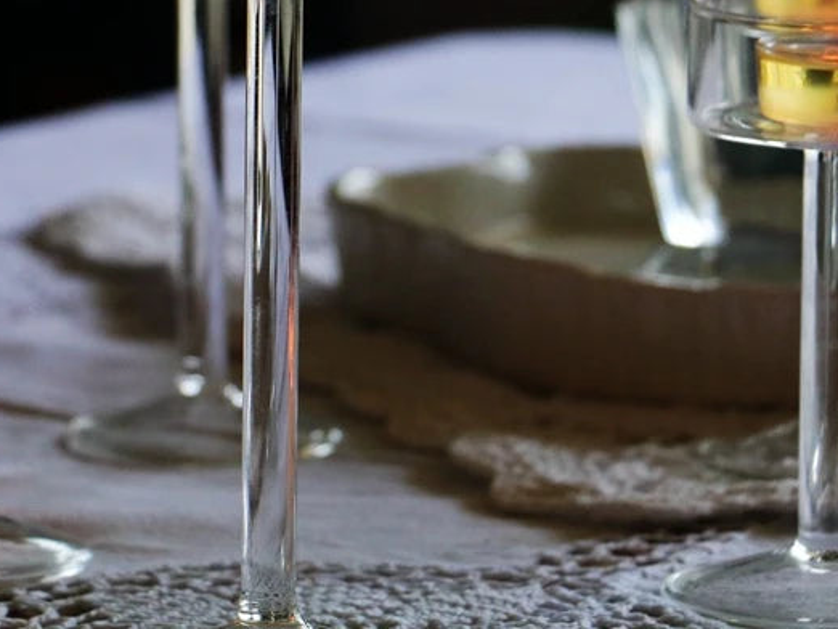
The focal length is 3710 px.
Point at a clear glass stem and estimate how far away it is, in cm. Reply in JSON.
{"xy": [203, 84], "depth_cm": 86.9}
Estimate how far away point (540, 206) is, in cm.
94.2
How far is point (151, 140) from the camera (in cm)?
111.4
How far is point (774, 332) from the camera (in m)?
0.82
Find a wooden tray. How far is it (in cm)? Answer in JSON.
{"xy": [557, 281], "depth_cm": 82.9}
